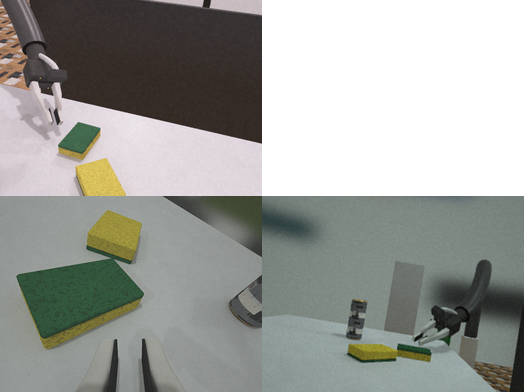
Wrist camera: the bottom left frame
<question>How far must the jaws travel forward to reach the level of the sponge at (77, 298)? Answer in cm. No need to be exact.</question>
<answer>about 4 cm</answer>
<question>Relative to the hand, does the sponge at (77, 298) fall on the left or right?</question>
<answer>left</answer>
